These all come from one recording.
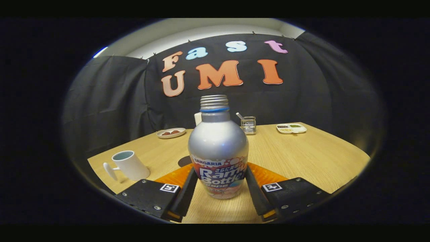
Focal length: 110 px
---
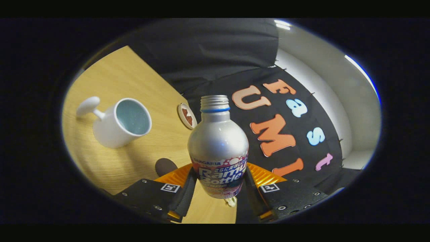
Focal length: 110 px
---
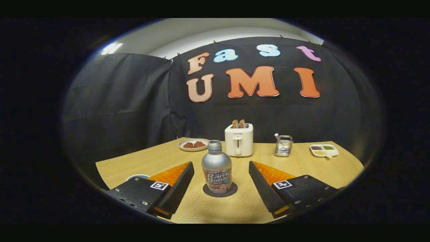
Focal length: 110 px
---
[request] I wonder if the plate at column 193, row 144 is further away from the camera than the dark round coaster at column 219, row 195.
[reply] yes
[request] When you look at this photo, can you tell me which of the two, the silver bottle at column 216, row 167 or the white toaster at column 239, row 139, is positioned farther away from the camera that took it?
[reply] white toaster
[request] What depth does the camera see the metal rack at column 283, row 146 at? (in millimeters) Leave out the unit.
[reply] 420
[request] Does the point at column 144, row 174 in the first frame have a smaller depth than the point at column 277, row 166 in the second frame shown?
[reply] yes
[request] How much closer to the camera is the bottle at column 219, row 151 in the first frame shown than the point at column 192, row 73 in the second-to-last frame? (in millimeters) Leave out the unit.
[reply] 713
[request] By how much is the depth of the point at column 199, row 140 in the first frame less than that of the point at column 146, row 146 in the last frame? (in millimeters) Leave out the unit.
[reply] 727
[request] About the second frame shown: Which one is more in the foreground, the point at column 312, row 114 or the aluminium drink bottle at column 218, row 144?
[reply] aluminium drink bottle at column 218, row 144
